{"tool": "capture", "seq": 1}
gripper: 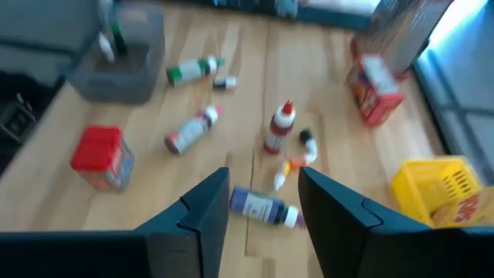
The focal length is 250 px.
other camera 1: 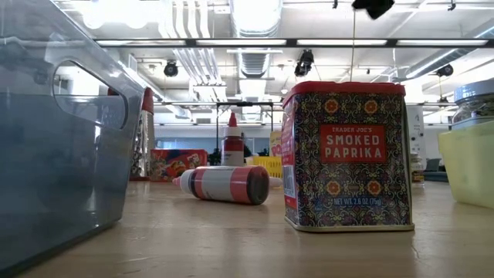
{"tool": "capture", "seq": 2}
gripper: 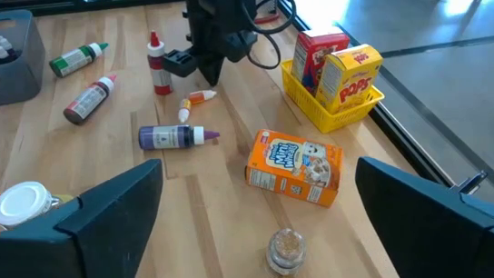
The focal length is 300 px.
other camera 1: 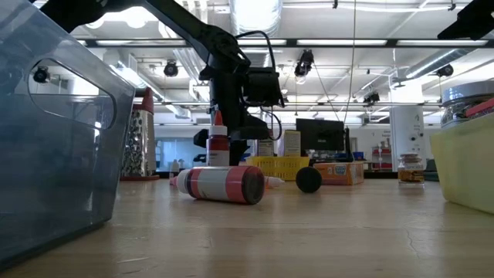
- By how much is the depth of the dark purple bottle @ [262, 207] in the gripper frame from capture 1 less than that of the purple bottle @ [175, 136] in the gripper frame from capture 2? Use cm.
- 9.2cm.
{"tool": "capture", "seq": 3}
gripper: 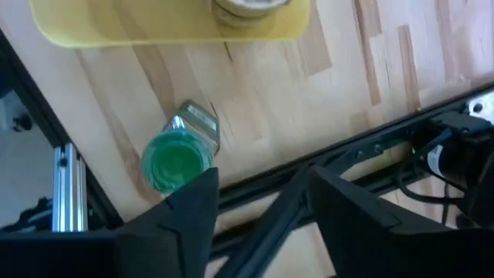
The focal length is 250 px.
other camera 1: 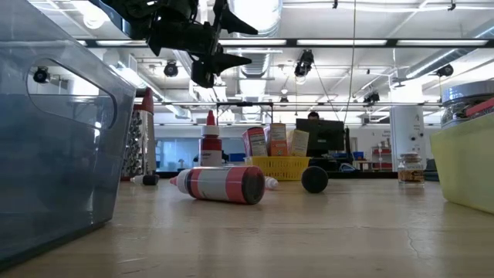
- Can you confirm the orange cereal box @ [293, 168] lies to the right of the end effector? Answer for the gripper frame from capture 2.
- Yes.
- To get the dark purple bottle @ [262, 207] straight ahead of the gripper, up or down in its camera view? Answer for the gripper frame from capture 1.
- Down.
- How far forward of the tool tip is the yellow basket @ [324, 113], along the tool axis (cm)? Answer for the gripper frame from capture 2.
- ~34.0cm.
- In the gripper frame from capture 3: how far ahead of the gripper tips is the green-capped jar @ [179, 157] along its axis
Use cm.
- ~5.2cm.
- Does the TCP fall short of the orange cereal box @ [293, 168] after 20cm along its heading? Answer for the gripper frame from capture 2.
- Yes.
